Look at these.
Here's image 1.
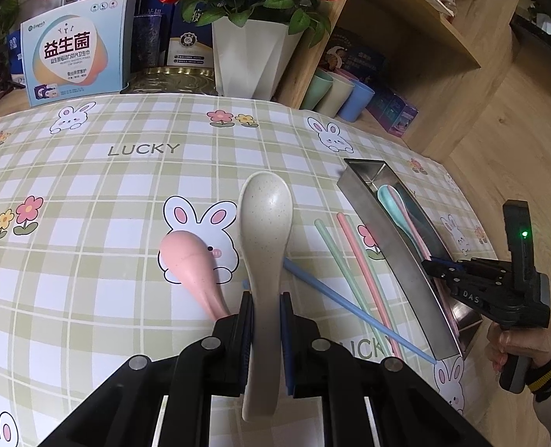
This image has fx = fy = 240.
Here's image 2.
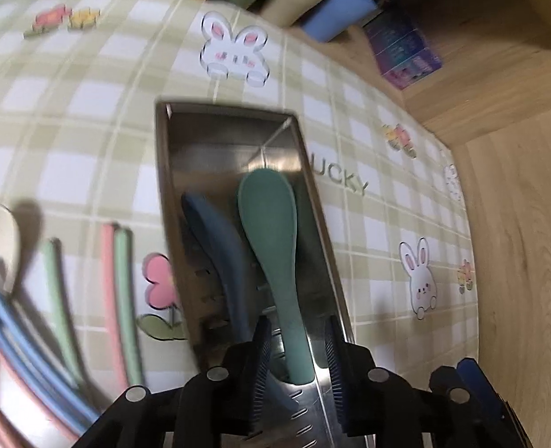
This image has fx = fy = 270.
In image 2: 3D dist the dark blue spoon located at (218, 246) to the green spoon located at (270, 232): 3.4 cm
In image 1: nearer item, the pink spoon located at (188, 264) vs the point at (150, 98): the pink spoon located at (188, 264)
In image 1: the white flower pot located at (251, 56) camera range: 33.9 cm
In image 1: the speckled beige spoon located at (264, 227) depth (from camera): 14.1 cm
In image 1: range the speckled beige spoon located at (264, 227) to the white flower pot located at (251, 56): 35.4 cm
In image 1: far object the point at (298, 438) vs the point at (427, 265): the point at (427, 265)
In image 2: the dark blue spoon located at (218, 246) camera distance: 16.1 cm
